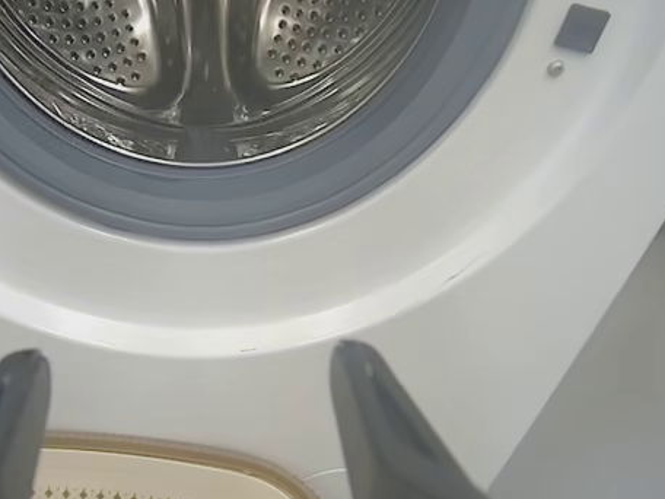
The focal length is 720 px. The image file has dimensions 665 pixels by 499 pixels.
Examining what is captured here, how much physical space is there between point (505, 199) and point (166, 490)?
11.49 inches

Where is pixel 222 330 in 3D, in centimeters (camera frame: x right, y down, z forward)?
(-6.9, 5.1, 44.7)

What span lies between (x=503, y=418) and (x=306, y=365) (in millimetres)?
145

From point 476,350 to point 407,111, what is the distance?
0.166 meters

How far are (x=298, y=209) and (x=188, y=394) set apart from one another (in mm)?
146

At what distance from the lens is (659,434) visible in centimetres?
88.9

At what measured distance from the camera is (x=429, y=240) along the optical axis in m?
0.430

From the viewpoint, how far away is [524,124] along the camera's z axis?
399 millimetres

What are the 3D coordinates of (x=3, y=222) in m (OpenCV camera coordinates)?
(-0.184, -0.015, 0.382)

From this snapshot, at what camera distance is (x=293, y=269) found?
17.06 inches

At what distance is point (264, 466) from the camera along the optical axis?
0.482m

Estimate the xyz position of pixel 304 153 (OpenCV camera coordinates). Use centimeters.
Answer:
(-1.6, -5.3, 40.6)

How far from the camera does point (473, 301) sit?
445 mm

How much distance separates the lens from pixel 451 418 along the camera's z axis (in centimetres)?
50.3

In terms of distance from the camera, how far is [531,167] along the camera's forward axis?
0.412 meters

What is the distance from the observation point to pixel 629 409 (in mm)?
911

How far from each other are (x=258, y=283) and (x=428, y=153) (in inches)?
4.86

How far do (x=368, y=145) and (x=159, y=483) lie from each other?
272mm
